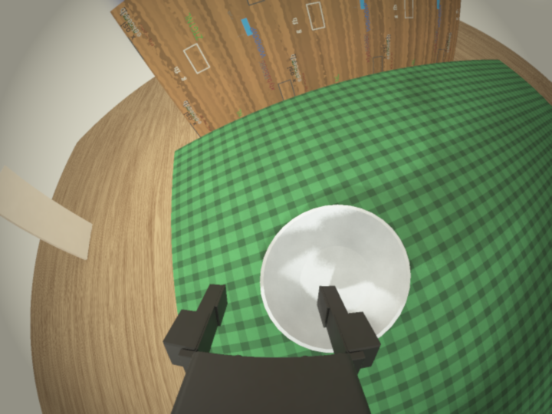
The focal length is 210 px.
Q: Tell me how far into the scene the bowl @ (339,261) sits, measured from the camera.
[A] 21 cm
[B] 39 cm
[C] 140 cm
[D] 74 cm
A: A
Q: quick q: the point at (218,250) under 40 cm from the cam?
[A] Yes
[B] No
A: A
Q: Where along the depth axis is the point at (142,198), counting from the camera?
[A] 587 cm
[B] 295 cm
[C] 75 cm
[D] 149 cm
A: D
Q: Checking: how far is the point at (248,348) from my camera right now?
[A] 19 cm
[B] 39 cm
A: A
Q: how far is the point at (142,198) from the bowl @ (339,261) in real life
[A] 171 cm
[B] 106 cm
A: A
